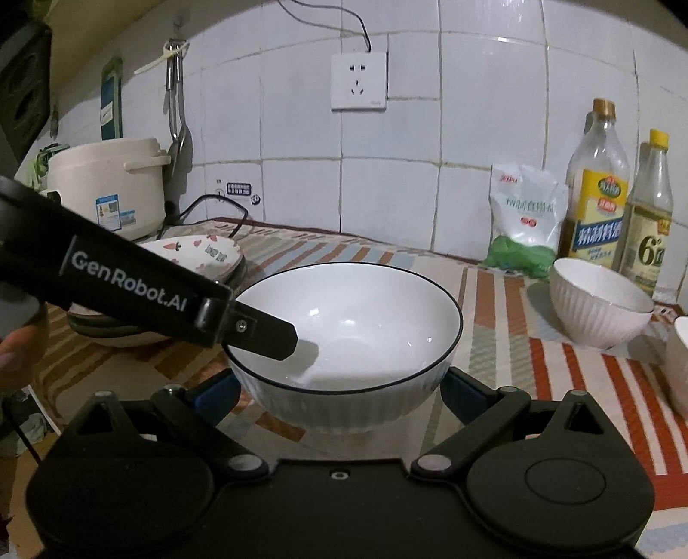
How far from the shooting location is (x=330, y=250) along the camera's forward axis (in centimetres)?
44.0

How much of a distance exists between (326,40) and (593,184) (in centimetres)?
43.0

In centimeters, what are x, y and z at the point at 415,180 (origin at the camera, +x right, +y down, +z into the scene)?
(11.1, -17.2, 43.3)

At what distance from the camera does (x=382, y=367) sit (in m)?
0.171

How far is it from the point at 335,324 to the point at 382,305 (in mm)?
30

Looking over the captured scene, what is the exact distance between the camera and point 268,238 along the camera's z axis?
505mm

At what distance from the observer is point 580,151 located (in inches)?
11.72

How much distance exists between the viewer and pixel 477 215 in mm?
418

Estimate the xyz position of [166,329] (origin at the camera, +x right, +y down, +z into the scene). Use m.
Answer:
(-0.048, 0.008, 0.080)

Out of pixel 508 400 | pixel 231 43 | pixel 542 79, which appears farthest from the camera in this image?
pixel 231 43

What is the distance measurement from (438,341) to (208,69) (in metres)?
0.643

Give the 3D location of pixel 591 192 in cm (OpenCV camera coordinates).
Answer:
(30.3, -12.8, 28.1)

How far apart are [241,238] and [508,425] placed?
497 mm

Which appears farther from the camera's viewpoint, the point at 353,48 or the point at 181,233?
the point at 181,233

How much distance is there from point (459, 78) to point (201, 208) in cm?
54.4

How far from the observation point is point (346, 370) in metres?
0.173

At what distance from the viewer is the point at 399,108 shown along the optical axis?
1.292 ft

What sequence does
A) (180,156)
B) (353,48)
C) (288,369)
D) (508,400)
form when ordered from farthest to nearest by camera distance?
(180,156) → (353,48) → (288,369) → (508,400)

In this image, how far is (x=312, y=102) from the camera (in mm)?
437

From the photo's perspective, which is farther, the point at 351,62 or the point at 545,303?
the point at 351,62

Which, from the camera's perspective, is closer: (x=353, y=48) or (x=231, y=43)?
(x=353, y=48)

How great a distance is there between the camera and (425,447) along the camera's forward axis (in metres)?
0.161

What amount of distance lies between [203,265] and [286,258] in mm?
117
